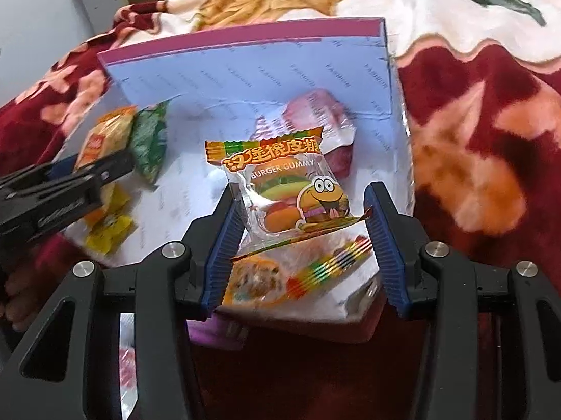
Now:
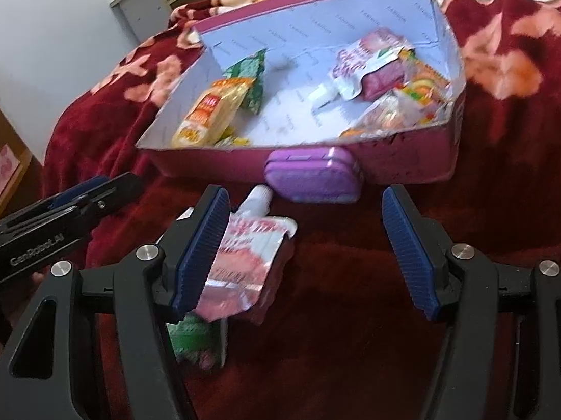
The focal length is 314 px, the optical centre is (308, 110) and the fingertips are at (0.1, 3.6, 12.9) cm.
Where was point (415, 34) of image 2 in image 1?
[361, 102]
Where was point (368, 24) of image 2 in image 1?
[300, 83]
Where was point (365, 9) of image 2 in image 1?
[296, 64]
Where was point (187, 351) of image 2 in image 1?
out of view
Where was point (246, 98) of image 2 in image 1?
[140, 163]
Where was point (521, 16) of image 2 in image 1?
[511, 100]
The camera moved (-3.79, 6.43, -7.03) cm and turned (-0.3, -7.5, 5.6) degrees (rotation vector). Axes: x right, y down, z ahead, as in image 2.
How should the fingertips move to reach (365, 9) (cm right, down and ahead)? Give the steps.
Match in image 1: (296, 64)
Lens distortion: too large to triangulate
Depth ≈ 29.2 cm
Right of the camera ≈ 5.6 cm
Down from the camera ≈ -9.9 cm
From the fingertips = (right, down, depth) - fingertips = (5.6, -9.9, 29.2) - (0.1, 3.6, 12.9) = (5.5, -13.5, 16.3) cm
If I closed now, would that point be between the fingertips? no
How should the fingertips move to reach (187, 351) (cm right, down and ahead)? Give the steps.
Match in image 1: out of view, so can't triangulate
Depth ≈ 12.1 cm
Right of the camera ≈ -6.4 cm
Down from the camera ≈ 12.8 cm
From the fingertips = (right, down, depth) - fingertips = (-6.4, 12.8, 12.1) - (0.1, 3.6, 12.9) = (-6.5, 9.2, -0.8) cm
If I closed now, would that point be between the fingertips? no
